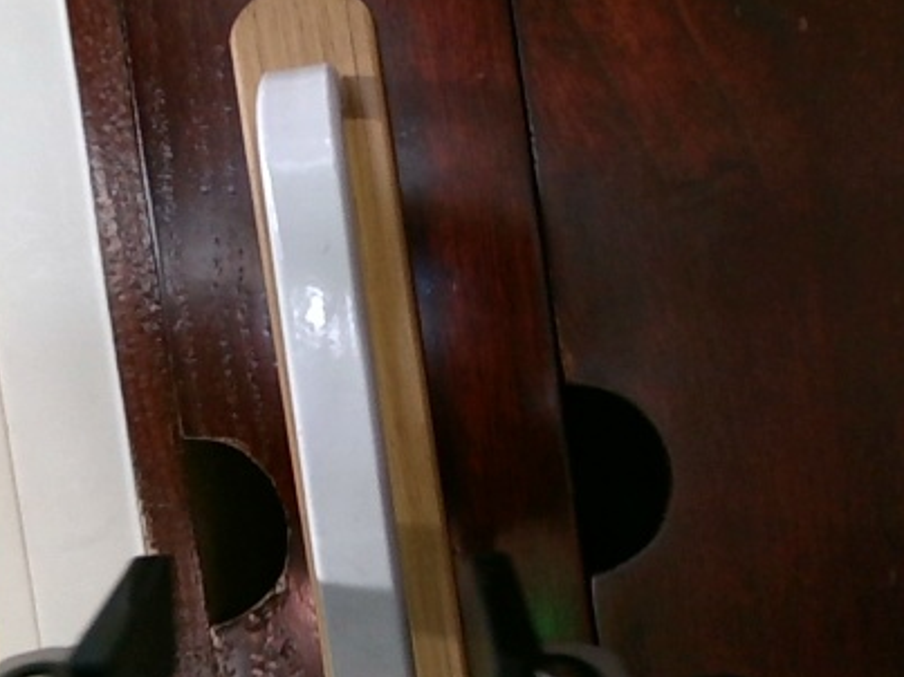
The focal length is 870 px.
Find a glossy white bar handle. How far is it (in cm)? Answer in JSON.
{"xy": [346, 494], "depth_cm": 15.0}
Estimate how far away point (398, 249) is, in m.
0.174
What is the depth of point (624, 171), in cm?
18.2
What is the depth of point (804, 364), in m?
0.182
